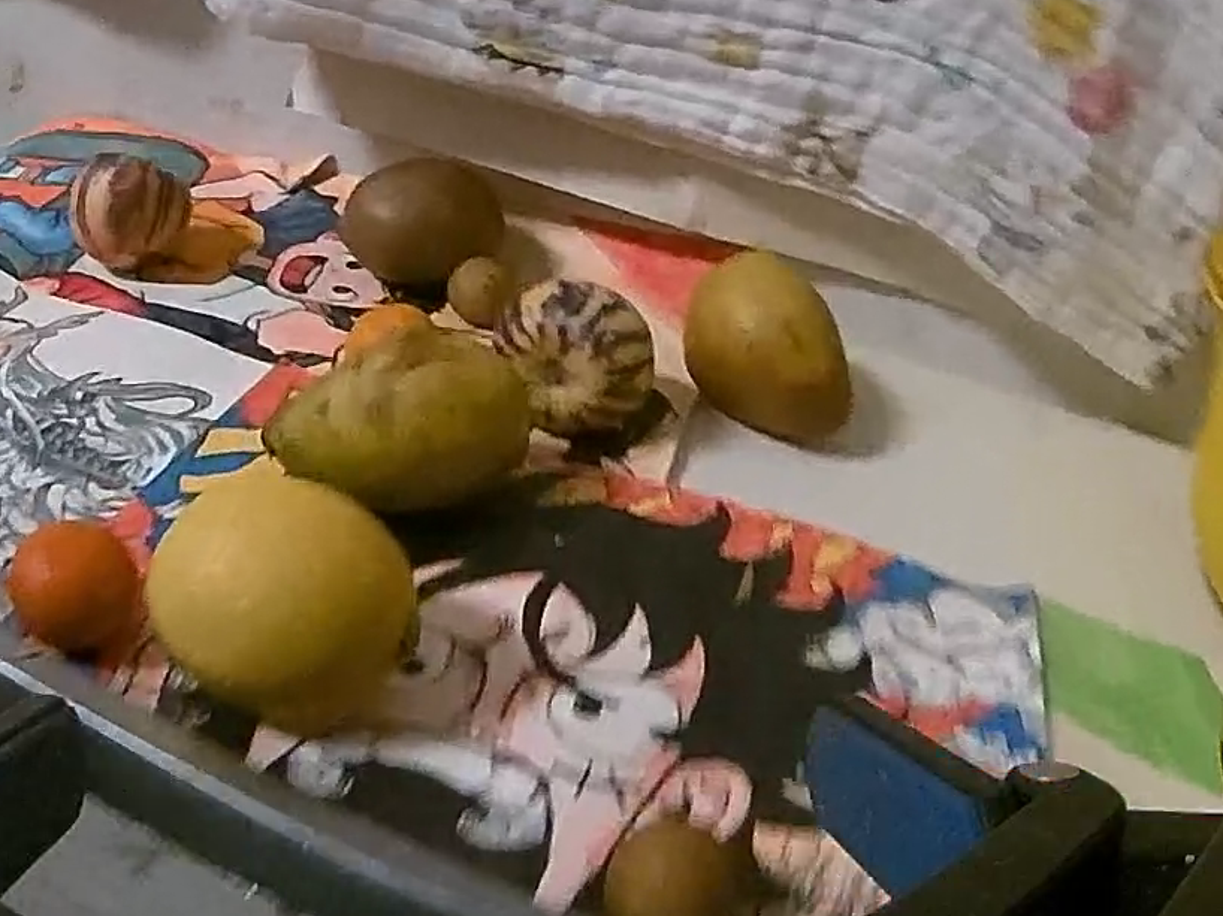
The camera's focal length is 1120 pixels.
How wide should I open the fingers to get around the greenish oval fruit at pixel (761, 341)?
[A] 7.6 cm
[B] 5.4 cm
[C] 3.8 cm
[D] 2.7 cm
B

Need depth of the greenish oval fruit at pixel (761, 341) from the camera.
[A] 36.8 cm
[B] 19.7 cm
A

